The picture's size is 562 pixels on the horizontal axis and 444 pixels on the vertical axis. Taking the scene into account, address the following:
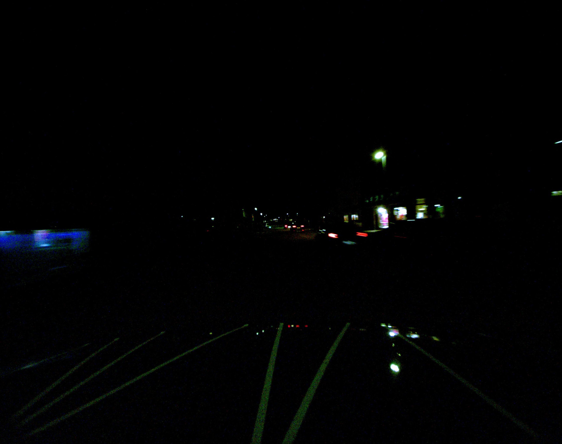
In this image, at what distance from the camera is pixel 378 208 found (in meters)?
23.3

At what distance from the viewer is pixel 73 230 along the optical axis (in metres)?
5.69

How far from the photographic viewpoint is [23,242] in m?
5.02

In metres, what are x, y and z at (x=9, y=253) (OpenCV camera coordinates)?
(-6.55, 0.71, 4.74)

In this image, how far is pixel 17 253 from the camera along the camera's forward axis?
489 centimetres

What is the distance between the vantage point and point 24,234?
4571 millimetres

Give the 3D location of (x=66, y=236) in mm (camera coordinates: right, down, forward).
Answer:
(-6187, 351, 5658)

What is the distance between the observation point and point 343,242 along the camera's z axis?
790cm

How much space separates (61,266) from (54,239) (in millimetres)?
807

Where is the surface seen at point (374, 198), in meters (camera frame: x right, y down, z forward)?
(11.29, -3.16, 24.13)

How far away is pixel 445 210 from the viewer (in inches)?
627

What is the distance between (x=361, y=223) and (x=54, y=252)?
3260 centimetres

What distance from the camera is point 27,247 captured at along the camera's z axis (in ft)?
16.5

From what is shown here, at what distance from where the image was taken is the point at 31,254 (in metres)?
5.12
